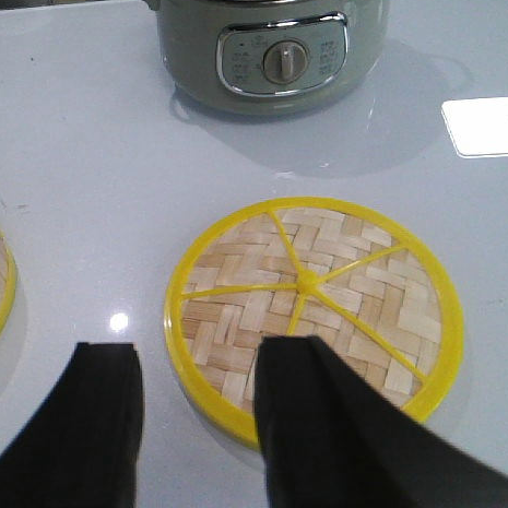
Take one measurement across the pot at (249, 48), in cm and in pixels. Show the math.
Actual span ≈ 22.1 cm
Opposite edges: (161, 49), (380, 49)
Span in the image = 380 - 161 = 219 px
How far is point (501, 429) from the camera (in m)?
0.355
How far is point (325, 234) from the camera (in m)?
0.433
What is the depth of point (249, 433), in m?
0.352
